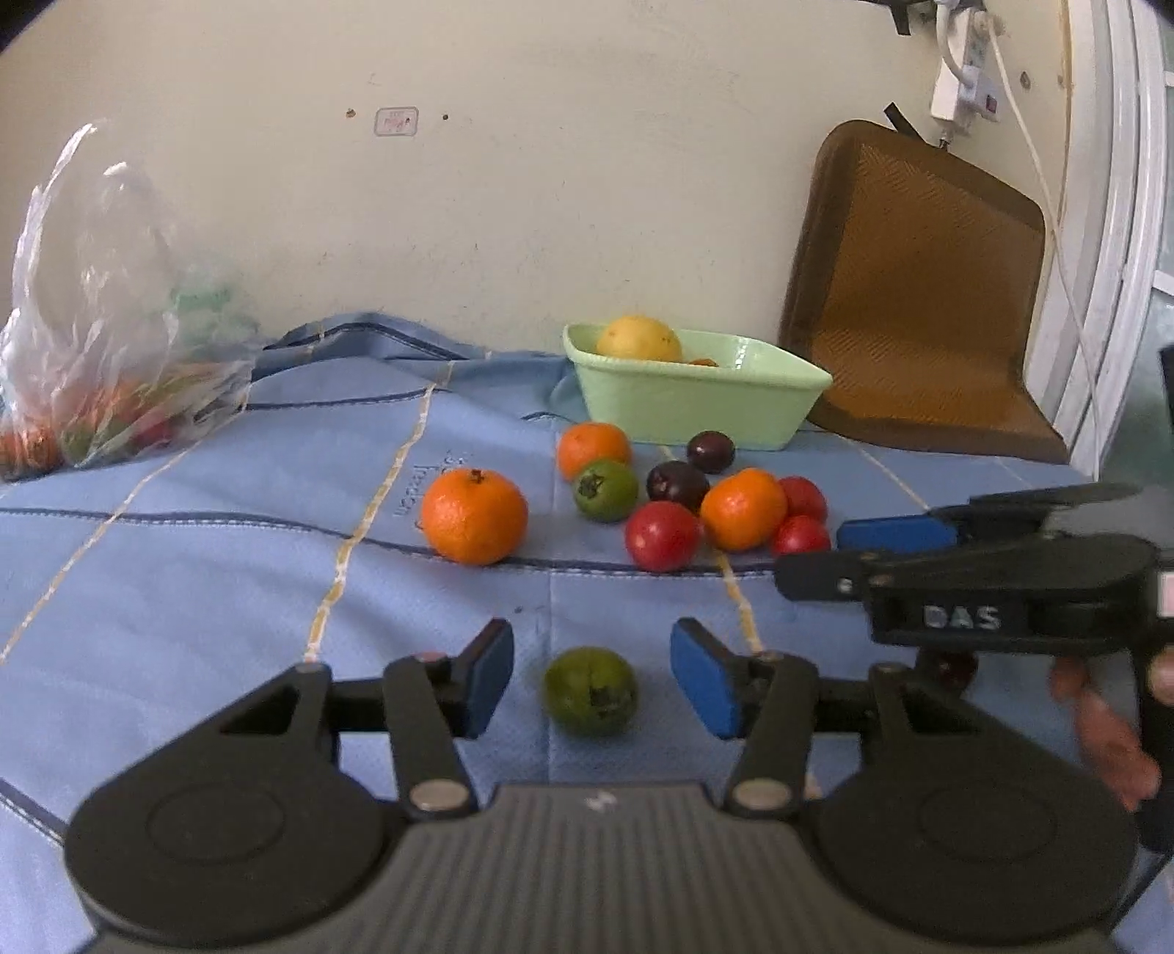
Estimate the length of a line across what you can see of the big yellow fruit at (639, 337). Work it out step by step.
Physical size ≈ 5.9 cm
Edges: (599, 335), (679, 340)
Apparent size = √((679 − 599)² + (340 − 335)²) = 80 px
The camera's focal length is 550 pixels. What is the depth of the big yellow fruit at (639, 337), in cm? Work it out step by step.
Distance = focal length × physical size ÷ apparent size = 550 × 5.9 ÷ 80 = 40.6 cm
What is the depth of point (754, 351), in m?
0.433
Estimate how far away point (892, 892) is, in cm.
3.9
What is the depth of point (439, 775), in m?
0.064
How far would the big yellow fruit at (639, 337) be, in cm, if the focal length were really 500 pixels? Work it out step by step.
Distance = focal length × physical size ÷ apparent size = 500 × 5.9 ÷ 80 = 36.9 cm
